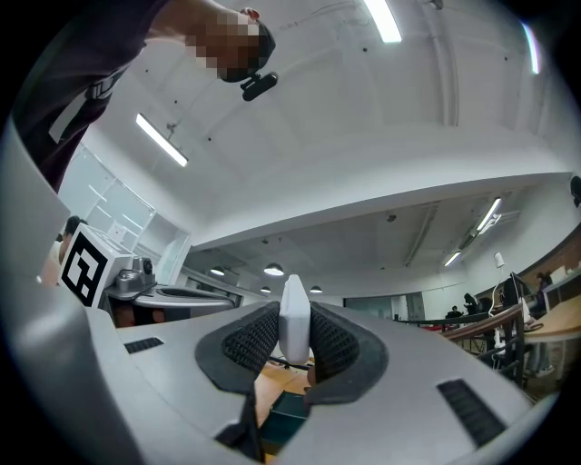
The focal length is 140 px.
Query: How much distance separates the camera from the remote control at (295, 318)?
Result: About 12.3 cm
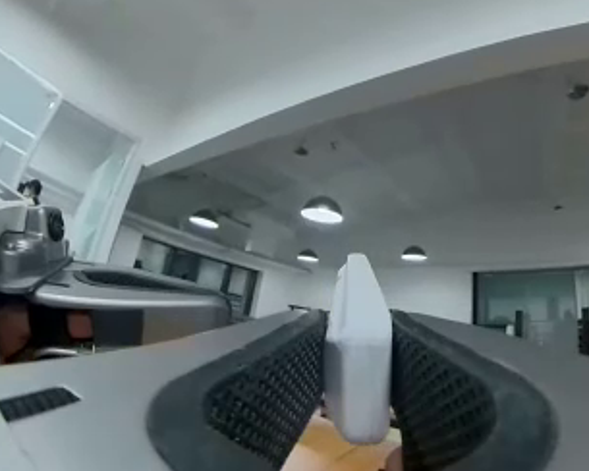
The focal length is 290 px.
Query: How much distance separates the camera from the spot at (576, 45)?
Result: About 81.3 cm
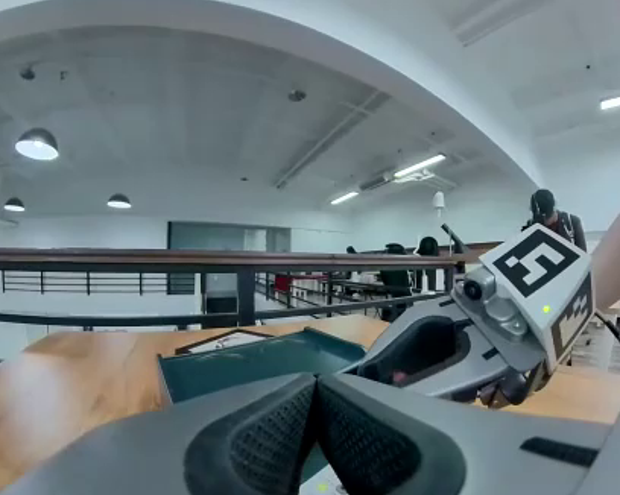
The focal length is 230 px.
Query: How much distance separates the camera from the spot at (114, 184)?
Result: About 528.8 cm
